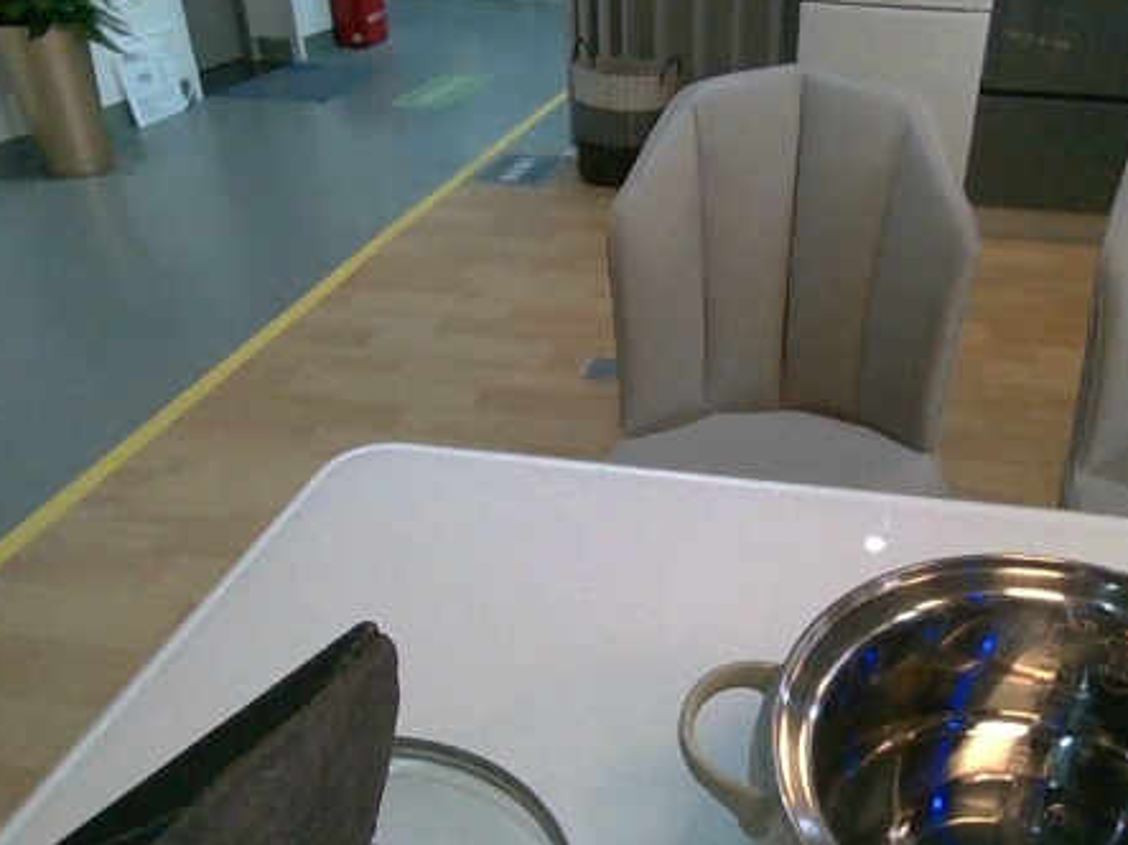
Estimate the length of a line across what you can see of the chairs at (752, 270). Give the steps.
Actual size ~ 46.8 cm
Opposite edges: (607, 256), (970, 292)
Apparent size = sqrt((970 - 607)**2 + (292 - 256)**2) = 365 px
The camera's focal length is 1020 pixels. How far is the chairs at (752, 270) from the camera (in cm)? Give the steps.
Distance = focal length * actual size / apparent size = 1020 * 46.8 / 365 = 130.8 cm
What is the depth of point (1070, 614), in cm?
45.6
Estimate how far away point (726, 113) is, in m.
1.32
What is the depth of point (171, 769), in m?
0.08
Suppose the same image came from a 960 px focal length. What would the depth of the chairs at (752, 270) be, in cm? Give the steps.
Distance = focal length * actual size / apparent size = 960 * 46.8 / 365 = 123.1 cm
